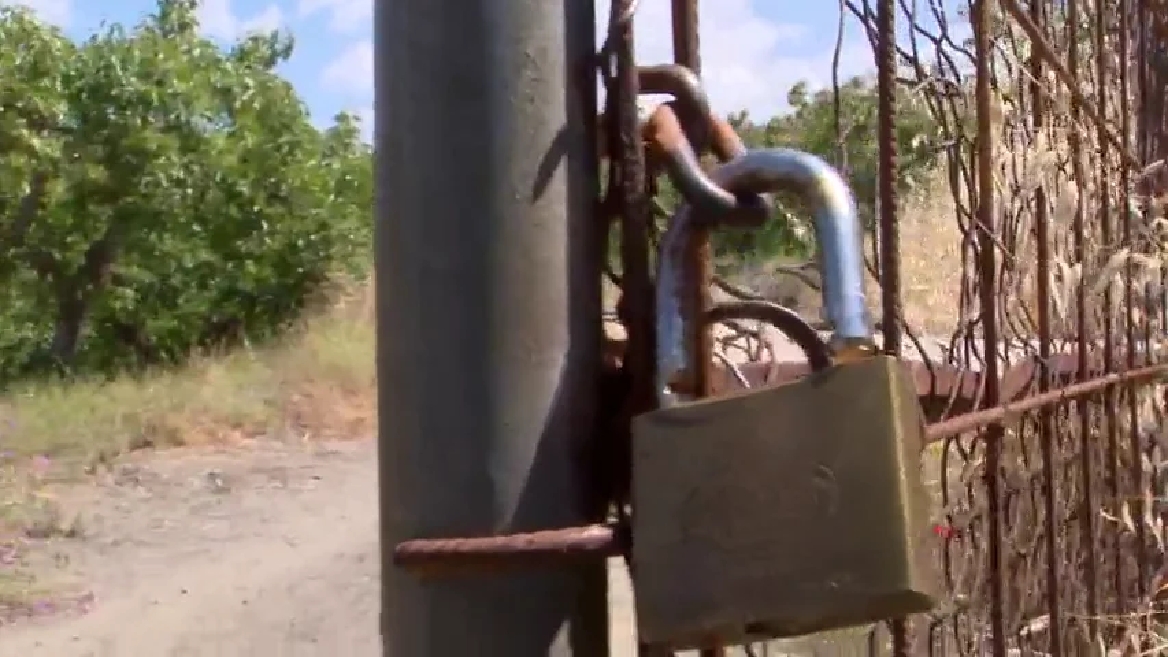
**How far into the scene is the brass padlock body, counting from the camera, in centimetres?**
40.7 cm

**Could you estimate how far the padlock shackle is from the camera, in centimetres?**
43.4 cm

**Looking at this photo, what's the depth of the point at [463, 152], in centimetres?**
42.1 cm

**I need the actual distance from the brass padlock body at [781, 509] to the padlock shackle at [826, 233], not the on-screen one. In centimetres, please.**
6.2 cm

**is the camera less than 80 cm away from the point at [530, 297]**
yep

**If I drew a straight line from the point at [530, 297] to the point at [463, 152], how long would it be, in centimetres?**
3.2 cm

